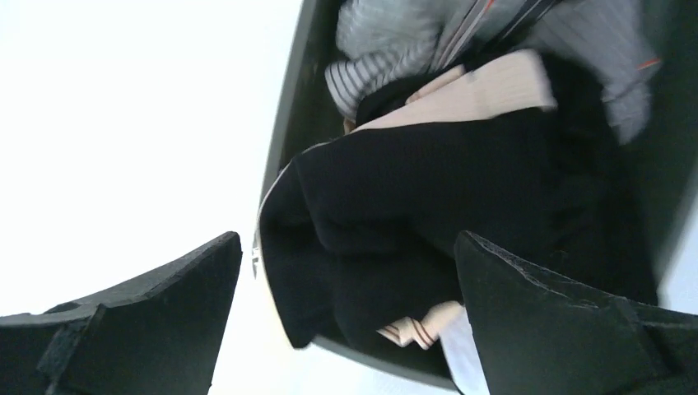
> Along the viewing direction, how far away is the point at [356, 243], in cm? Number only.
18.6
> Am I right that the point at [117, 151] is closer to the camera than the point at [407, 232], or not?
No
> How far is the point at [477, 107] from where the picture was taken, in cm? Number only.
17.6
> How far apart are the point at [407, 232] and the point at [477, 107] in real space, point to point, in cm? Number only.
7.3
> Please tell me the depth of the point at [633, 23] as seen from the camera. (in cm) Number only.
18.0
> From the viewpoint of this shot, is the point at [570, 105] under 30 centimeters away?
Yes
